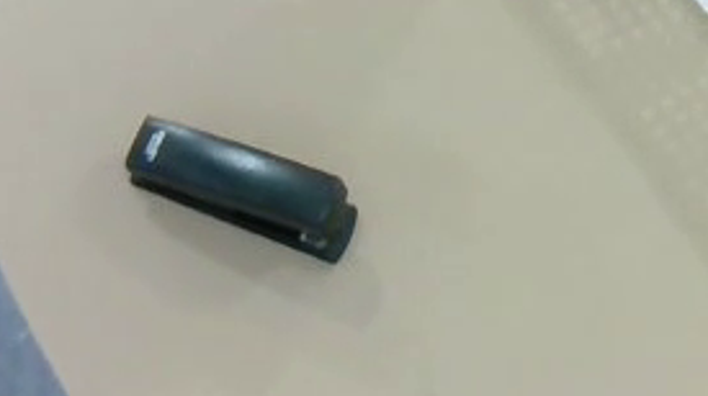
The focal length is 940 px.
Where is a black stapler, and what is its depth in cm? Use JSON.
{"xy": [284, 201], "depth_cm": 43.3}
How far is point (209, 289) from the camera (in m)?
0.468
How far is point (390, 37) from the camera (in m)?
0.529
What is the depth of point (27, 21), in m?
0.497
